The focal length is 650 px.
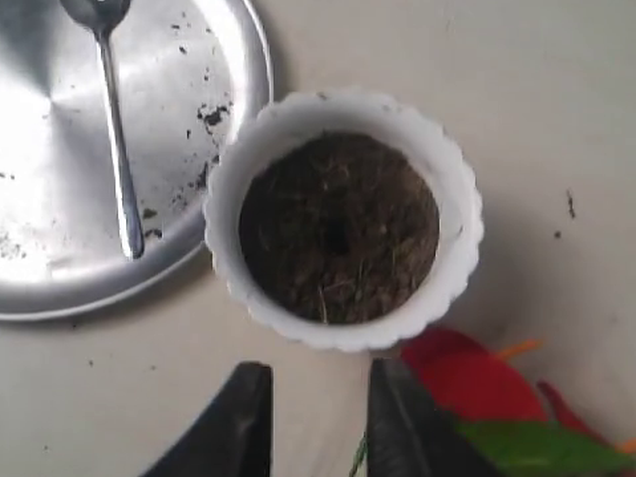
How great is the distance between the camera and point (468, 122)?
15.40 inches

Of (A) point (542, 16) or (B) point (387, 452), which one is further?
(A) point (542, 16)

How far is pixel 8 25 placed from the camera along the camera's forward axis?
1.265 ft

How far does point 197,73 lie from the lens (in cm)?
38.6

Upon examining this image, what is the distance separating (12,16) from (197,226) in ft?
0.55

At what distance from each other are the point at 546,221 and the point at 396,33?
14.5 cm

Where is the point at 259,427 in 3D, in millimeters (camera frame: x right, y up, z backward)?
(-8, -27, -94)

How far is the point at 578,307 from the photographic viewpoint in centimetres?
36.8

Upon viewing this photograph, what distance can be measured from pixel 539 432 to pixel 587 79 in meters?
0.22

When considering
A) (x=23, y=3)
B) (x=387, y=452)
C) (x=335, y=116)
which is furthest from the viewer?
(x=23, y=3)

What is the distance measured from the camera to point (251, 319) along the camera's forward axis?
0.36 meters

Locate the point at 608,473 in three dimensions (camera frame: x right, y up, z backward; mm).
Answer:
(152, -123, -344)

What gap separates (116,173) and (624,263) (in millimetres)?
294

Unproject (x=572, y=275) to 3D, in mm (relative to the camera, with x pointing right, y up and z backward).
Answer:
(145, -21, -372)

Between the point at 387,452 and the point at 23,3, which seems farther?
the point at 23,3

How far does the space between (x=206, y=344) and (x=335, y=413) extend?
3.06 inches

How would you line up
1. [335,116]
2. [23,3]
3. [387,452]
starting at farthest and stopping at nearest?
[23,3] → [335,116] → [387,452]

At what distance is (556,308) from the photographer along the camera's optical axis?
1.204 feet

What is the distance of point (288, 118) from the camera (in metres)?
0.29

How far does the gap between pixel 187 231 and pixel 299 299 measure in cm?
8.9

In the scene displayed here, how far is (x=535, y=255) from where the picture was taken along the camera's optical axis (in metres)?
0.37

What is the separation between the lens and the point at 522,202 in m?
0.38
